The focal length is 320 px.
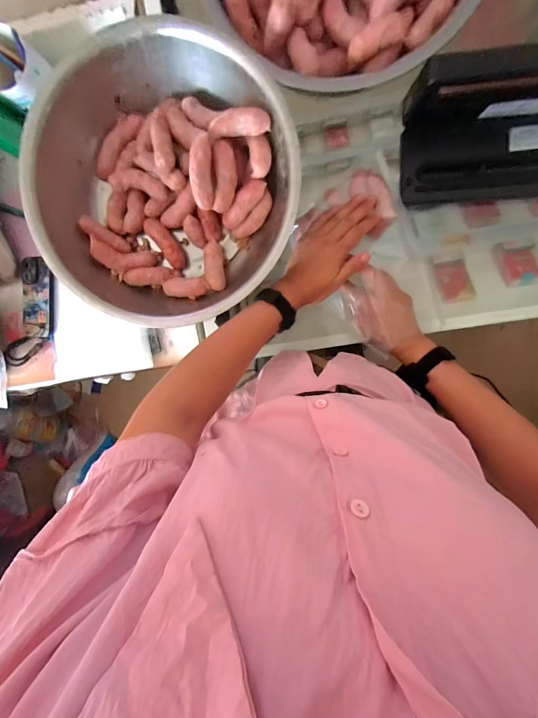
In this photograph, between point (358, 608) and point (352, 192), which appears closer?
point (358, 608)

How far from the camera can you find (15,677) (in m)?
0.141

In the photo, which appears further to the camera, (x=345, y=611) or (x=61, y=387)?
(x=61, y=387)

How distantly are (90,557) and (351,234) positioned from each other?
453mm

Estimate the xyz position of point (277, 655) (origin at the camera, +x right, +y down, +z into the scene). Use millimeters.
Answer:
(4, 126, 137)

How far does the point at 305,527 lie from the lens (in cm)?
18.0

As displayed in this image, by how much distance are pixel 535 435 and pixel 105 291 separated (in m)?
0.586

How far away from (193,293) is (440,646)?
0.468 meters

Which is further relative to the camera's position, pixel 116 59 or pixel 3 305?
pixel 3 305

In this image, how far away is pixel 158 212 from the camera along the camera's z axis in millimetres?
508

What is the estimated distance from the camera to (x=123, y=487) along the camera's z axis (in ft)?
0.781

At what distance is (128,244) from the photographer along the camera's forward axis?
52.5 cm

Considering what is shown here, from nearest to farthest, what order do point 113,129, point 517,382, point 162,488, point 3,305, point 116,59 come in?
point 162,488, point 116,59, point 113,129, point 3,305, point 517,382

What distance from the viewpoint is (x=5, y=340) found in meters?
0.654

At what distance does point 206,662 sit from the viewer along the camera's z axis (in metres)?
0.134

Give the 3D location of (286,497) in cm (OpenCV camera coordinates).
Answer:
(1.1, 8.3, 19.3)

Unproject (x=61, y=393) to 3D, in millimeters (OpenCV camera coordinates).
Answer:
(-951, 156, 1460)

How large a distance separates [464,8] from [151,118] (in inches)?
15.99

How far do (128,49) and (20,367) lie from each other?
0.600m

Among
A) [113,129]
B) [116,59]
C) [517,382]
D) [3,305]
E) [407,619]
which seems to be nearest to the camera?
[407,619]

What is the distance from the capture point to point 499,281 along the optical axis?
0.607 meters

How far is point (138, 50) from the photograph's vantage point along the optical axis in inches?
16.52

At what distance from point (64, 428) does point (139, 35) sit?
4.915 ft
